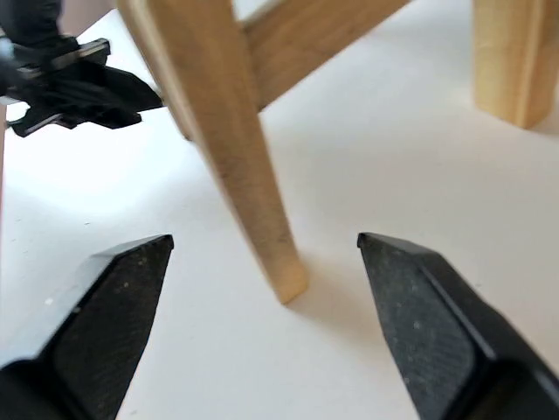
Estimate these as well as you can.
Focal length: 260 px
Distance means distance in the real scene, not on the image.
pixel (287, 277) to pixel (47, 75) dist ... 22 cm
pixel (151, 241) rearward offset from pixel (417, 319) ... 2 cm
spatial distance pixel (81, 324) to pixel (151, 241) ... 3 cm
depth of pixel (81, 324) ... 6 cm
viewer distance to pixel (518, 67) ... 15 cm
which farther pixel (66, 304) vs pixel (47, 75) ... Pixel (47, 75)
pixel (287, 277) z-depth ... 14 cm
